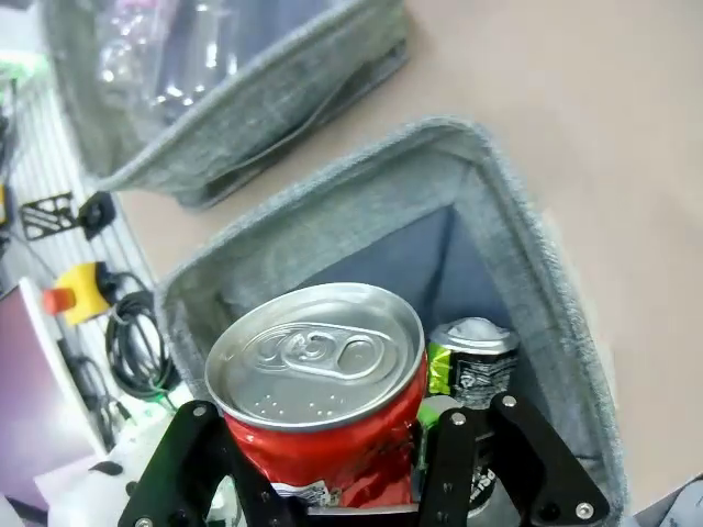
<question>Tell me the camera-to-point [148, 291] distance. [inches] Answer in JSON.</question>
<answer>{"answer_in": 18.7}</answer>
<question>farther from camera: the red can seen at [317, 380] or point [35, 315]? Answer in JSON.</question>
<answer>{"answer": "point [35, 315]"}</answer>
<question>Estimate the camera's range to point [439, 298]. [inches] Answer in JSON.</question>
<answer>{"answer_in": 10.3}</answer>
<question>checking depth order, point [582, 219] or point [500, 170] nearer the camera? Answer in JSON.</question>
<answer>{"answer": "point [500, 170]"}</answer>
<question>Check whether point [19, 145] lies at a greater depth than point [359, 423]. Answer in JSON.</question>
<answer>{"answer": true}</answer>
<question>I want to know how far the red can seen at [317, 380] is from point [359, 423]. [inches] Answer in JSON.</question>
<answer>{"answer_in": 0.7}</answer>
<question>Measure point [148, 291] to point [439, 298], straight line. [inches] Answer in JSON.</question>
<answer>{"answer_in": 15.2}</answer>
